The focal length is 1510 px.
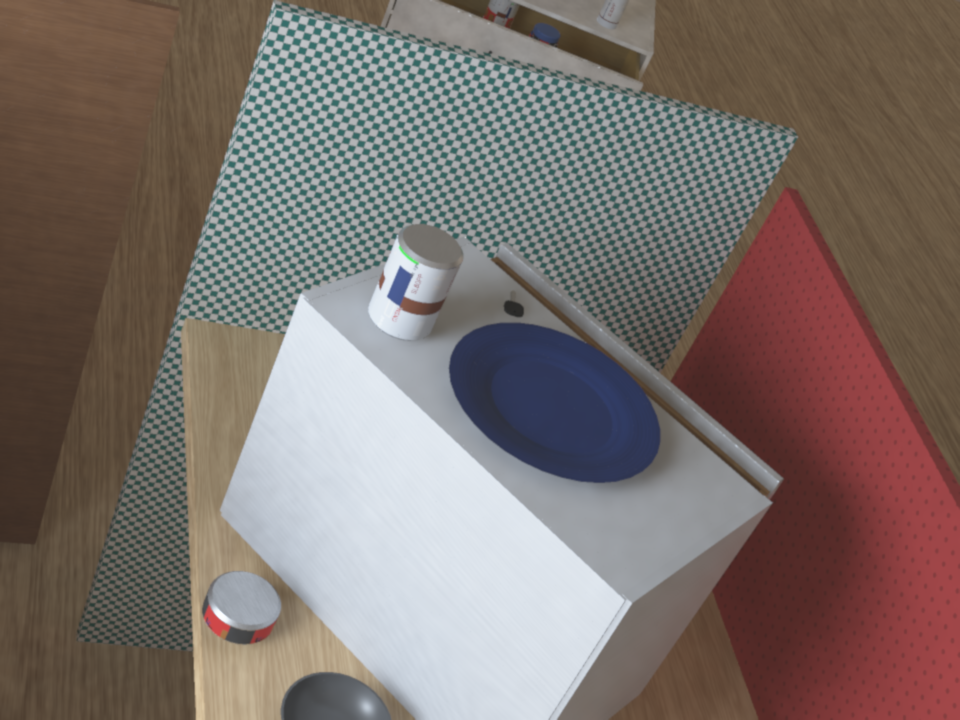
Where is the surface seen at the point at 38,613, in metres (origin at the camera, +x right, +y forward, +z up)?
(-0.740, 2.532, -0.425)

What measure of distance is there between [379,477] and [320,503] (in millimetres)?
111

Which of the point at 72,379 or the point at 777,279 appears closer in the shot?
the point at 777,279

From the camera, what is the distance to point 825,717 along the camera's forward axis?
73.43 inches

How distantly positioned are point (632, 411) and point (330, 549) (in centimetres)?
37.9

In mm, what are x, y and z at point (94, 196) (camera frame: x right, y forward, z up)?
(-553, 2169, 235)

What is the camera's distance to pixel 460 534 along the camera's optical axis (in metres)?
1.58

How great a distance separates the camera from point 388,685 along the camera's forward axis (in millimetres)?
1731

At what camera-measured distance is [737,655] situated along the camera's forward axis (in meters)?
2.07

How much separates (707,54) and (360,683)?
13.110ft

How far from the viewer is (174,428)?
7.318ft

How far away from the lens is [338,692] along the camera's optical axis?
168.5 cm

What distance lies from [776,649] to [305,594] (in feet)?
2.09

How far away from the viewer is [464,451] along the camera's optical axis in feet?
5.07

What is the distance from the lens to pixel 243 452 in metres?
1.78

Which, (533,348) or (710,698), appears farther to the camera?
(710,698)

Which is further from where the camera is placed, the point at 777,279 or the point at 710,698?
the point at 777,279
